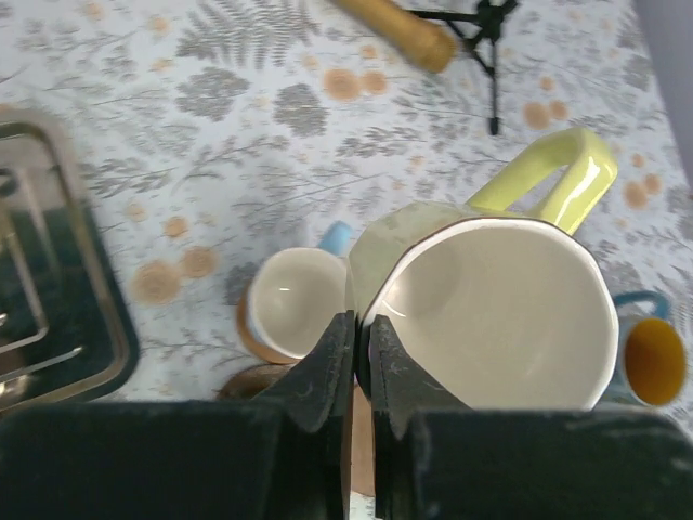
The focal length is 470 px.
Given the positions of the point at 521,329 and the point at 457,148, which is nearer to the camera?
the point at 521,329

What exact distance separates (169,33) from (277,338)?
13.54 inches

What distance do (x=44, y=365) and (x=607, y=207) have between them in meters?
0.653

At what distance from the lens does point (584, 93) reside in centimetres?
62.9

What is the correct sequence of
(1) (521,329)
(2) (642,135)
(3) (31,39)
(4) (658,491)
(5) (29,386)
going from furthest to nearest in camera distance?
(2) (642,135) → (3) (31,39) → (5) (29,386) → (1) (521,329) → (4) (658,491)

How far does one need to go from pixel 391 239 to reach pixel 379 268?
1.3cm

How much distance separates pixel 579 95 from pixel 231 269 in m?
0.522

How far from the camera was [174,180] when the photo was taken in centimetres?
45.2

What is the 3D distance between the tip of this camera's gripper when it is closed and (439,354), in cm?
5.4

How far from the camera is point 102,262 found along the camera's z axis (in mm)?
418

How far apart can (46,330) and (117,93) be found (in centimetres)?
22.6

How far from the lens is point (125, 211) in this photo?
434mm

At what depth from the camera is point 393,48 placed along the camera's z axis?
55.1 cm

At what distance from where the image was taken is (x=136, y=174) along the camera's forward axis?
1.452ft

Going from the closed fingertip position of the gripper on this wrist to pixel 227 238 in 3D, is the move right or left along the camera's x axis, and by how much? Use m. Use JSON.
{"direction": "left", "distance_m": 0.119}

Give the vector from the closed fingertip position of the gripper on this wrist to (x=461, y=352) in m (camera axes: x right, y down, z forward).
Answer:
(0.041, 0.016, 0.034)

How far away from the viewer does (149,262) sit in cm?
43.2

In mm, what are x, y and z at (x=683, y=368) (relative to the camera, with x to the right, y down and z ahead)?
(326, 105, 428)

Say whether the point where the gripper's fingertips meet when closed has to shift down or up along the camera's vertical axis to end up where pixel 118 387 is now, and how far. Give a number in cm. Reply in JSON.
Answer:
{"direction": "down", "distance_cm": 8.8}

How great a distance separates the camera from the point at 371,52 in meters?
0.541

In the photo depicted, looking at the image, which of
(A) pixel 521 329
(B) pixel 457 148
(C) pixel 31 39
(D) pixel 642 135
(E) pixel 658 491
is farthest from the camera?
(D) pixel 642 135

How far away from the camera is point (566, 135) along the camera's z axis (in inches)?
5.83

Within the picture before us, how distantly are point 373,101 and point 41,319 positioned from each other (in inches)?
15.31

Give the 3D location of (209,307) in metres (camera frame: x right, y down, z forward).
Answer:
(-0.127, 0.044, 0.439)

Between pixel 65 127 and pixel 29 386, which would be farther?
pixel 65 127

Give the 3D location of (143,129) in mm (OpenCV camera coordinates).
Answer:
(-193, -124, 452)

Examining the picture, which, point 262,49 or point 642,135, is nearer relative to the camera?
point 262,49
